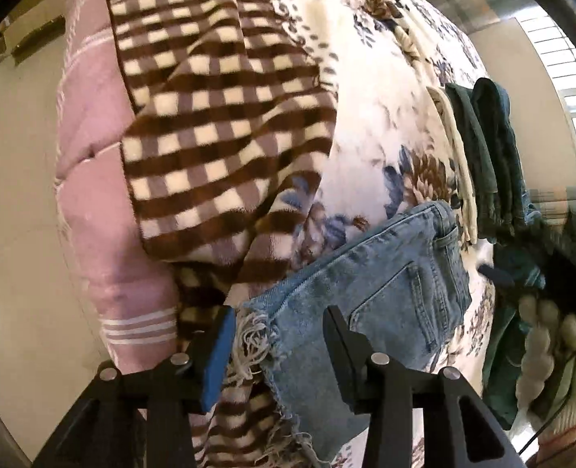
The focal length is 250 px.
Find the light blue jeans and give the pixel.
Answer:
[372, 299]

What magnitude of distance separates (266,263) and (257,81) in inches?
6.08

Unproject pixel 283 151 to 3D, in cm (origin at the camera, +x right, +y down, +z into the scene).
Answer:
(-0.3, -6.3, 18.3)

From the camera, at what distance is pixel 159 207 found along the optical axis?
15.2cm

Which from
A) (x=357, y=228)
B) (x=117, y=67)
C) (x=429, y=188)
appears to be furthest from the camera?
(x=429, y=188)

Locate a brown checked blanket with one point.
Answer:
(219,125)

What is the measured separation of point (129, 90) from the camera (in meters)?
0.141

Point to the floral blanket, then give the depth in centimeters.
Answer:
[372, 133], 26.6 centimeters

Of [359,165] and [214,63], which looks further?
[359,165]

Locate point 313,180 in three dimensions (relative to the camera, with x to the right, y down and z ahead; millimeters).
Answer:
(19, -39, 180)

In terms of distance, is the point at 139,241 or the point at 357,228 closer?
the point at 139,241

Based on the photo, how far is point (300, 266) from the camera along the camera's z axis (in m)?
0.213

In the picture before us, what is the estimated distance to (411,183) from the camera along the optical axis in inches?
11.87

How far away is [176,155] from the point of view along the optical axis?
157 mm

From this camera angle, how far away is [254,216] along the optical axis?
169 mm

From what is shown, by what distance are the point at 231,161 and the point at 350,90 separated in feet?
0.595

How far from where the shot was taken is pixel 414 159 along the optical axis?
308mm

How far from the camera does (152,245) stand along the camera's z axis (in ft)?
0.487

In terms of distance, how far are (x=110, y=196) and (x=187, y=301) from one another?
0.315 feet

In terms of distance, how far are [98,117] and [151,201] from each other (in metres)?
0.087
